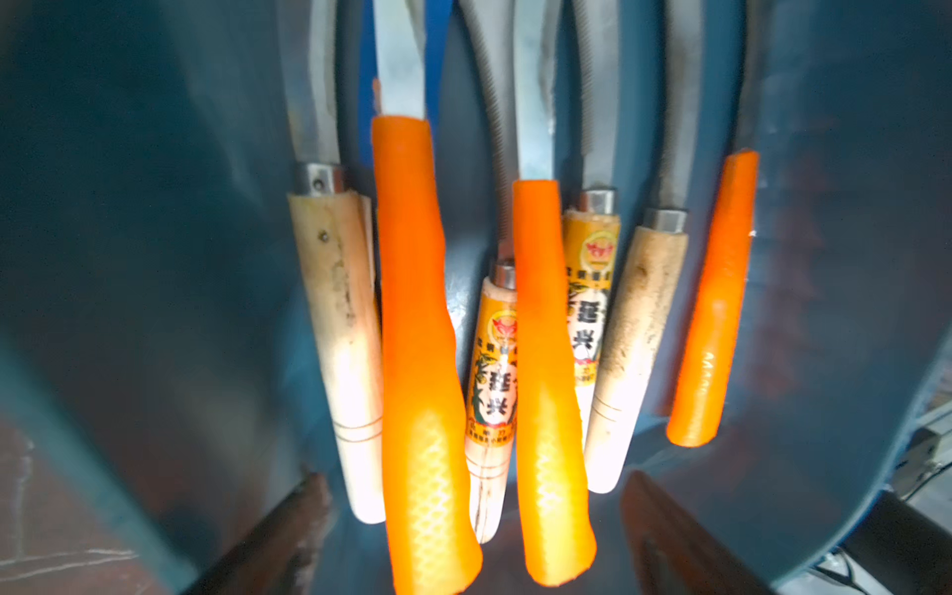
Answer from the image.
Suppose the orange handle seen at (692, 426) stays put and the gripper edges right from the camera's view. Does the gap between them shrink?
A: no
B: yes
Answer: B
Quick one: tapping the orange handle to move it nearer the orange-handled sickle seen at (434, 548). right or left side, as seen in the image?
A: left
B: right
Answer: B
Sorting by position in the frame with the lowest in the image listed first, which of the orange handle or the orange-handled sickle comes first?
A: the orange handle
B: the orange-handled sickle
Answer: B
